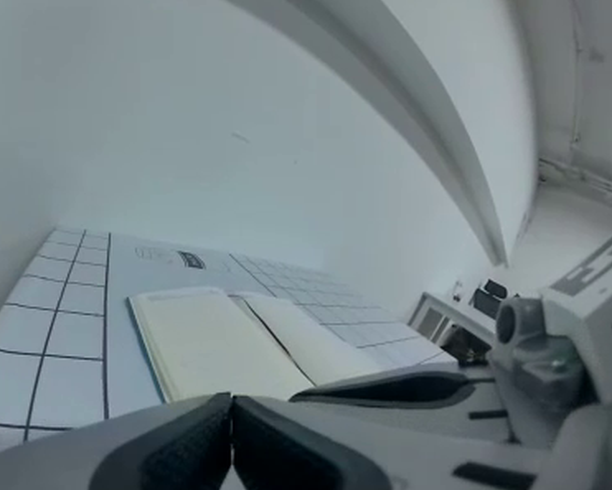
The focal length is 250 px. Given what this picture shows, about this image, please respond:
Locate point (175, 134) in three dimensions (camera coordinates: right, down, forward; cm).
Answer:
(-25.3, -23.7, 44.7)

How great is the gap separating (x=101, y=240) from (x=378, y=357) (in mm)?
536

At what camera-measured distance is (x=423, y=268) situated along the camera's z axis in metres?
1.525

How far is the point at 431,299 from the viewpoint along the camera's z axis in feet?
5.587

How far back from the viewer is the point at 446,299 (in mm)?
1850

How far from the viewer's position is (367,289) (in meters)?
1.156

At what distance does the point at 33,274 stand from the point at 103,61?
40.7 centimetres

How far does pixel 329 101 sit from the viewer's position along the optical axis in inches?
26.69

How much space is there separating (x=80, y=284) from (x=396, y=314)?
1.593m

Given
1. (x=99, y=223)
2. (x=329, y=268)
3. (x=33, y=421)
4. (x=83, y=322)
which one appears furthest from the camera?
(x=329, y=268)

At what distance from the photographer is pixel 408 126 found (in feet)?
3.144

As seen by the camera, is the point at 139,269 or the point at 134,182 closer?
the point at 139,269

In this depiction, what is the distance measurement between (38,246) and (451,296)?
105.40 inches

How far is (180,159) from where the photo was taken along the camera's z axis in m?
0.469

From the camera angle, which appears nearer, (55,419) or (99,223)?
(55,419)

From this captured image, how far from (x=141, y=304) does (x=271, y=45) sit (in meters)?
0.624

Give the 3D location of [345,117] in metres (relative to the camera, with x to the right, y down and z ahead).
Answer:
(0.130, -0.375, 0.736)

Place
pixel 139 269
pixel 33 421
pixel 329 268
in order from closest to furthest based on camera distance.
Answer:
pixel 33 421, pixel 139 269, pixel 329 268

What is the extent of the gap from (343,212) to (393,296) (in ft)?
2.415

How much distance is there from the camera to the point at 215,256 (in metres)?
0.547

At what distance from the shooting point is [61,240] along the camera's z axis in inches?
11.36

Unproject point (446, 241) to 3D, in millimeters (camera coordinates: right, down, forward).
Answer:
(924, -34, 1648)
